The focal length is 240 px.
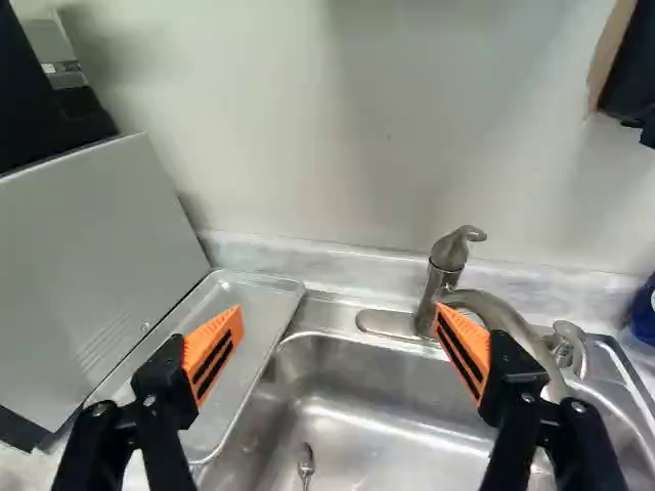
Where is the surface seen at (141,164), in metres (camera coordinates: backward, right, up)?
(-0.353, -0.290, 0.136)

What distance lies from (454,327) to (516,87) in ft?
1.007

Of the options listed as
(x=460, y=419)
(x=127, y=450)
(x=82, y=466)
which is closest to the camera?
(x=82, y=466)

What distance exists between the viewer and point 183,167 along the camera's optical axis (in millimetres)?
463

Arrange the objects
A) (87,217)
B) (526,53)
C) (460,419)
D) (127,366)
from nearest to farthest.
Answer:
(526,53), (87,217), (127,366), (460,419)

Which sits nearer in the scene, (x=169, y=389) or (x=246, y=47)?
(x=169, y=389)

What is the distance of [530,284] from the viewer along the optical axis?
394 mm

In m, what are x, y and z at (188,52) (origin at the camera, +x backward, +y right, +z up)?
(-0.339, -0.214, 0.294)

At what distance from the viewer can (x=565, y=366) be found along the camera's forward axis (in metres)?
0.341

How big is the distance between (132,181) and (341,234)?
0.334 metres

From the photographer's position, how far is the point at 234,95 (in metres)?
0.361

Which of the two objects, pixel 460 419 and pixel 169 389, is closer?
pixel 169 389

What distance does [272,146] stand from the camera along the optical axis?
0.394 meters

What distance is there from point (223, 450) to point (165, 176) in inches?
16.19

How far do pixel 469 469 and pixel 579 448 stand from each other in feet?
1.497

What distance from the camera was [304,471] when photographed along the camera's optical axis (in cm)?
42.1

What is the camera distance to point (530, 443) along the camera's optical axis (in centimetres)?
8.4

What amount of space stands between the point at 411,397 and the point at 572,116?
1.539ft

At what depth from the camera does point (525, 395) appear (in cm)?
10.1

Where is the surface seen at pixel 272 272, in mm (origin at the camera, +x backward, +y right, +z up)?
(-529, -141, -37)

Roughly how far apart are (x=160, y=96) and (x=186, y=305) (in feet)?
1.202

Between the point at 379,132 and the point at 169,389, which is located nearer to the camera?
the point at 169,389

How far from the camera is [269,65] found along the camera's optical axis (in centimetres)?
32.6
